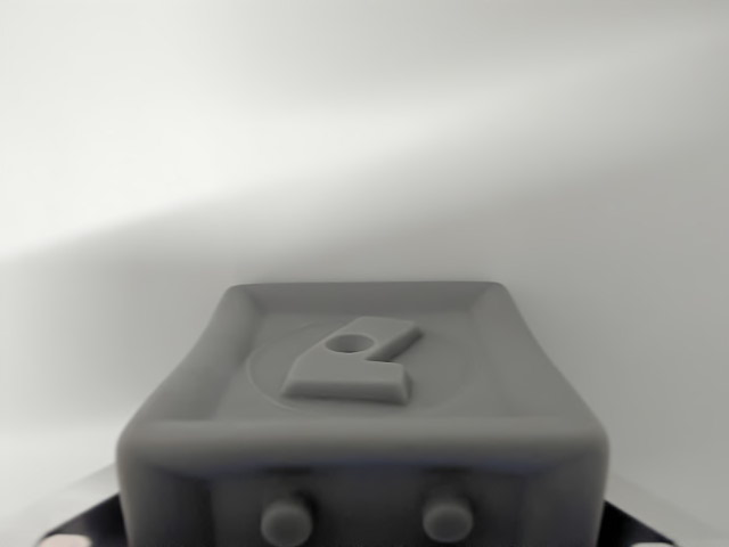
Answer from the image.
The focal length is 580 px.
Judging from the image, how far is the spot at pixel (120, 34) from the spot at pixel (336, 25) in centimeters? Answer in JSON.
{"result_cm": 3.8}
Judging from the image, how far is the spot at pixel (555, 325) from the spot at pixel (705, 127) in centimeters? Answer in JSON.
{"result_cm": 4.5}
Judging from the image, how far is the spot at pixel (549, 65) from the spot at pixel (682, 222) in centimeters? Answer in JSON.
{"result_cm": 4.0}
What's the z-distance of the spot at pixel (549, 65) from the camera in centimeters? Answer in JSON.
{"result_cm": 10.2}
